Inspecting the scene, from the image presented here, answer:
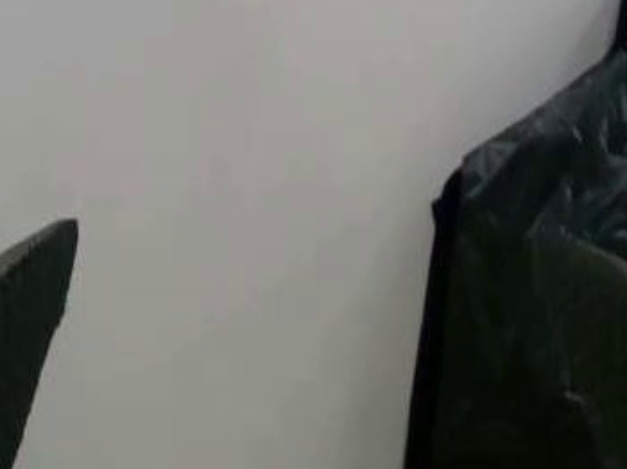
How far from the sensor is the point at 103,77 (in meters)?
0.446

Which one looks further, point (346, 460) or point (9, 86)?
point (346, 460)

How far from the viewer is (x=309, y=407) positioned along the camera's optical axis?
0.517 metres

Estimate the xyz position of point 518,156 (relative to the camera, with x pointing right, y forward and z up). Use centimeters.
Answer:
(14.9, 44.4, 4.3)

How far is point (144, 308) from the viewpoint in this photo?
1.581 feet

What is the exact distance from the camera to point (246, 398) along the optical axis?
50.8 cm

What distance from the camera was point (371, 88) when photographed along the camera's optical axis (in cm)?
47.8

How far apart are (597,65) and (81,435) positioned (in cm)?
48.0

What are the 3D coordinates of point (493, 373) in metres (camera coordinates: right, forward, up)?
(0.135, 0.455, -0.079)

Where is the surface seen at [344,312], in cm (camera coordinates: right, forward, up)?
(2.6, 50.7, -5.0)

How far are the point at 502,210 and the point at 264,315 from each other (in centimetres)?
20.0

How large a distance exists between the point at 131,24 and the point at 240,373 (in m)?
0.236

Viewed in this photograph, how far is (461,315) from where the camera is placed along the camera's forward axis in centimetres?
45.2

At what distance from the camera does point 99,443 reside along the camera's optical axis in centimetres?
49.6

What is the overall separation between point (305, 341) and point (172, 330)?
4.51 inches

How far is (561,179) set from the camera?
0.450 meters

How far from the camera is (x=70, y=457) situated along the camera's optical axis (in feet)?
1.625

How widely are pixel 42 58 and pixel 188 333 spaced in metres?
0.206

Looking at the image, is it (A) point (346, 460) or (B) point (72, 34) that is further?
(A) point (346, 460)

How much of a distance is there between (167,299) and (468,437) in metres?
0.256
